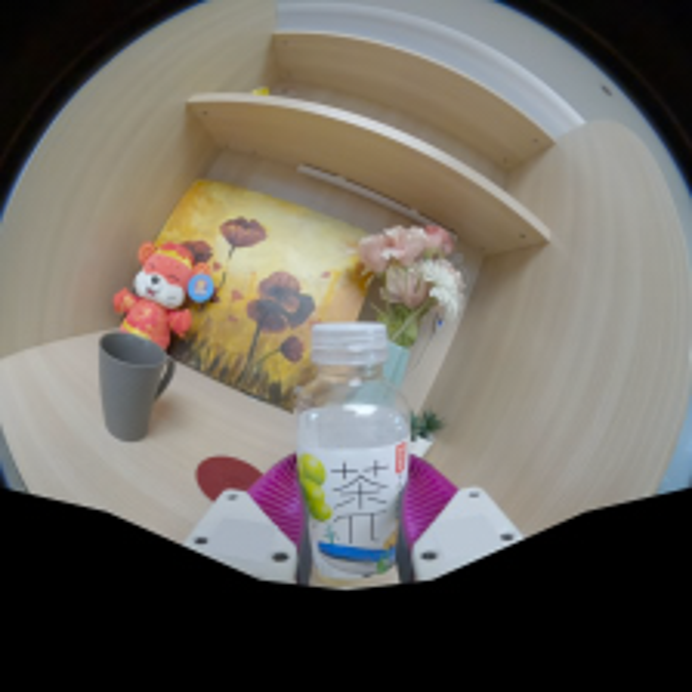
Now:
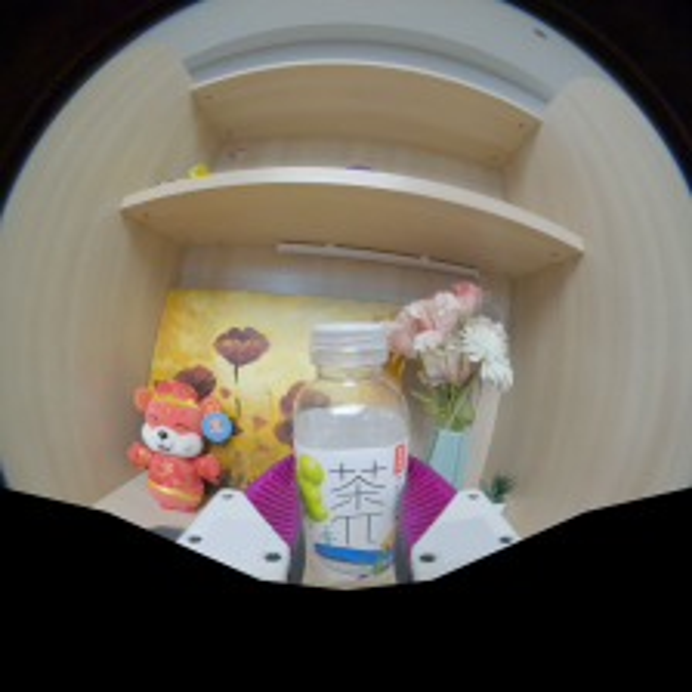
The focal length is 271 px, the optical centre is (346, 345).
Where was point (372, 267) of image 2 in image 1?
[369, 205]
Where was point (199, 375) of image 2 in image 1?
[199, 248]
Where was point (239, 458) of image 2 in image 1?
[208, 324]
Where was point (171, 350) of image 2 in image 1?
[181, 224]
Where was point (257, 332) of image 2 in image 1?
[260, 225]
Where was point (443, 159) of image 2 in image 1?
[460, 145]
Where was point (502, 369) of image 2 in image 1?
[448, 296]
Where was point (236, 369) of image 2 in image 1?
[232, 249]
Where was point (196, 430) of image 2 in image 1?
[183, 285]
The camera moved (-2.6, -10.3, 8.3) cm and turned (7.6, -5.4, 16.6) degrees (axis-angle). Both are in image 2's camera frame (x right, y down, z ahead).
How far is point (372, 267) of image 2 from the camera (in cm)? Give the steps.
In image 1: (369, 205)
Lens distortion: too large to triangulate
Estimated depth ≈ 52.4 cm
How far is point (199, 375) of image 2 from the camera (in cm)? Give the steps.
In image 1: (199, 248)
Lens distortion: too large to triangulate
Estimated depth ≈ 44.7 cm
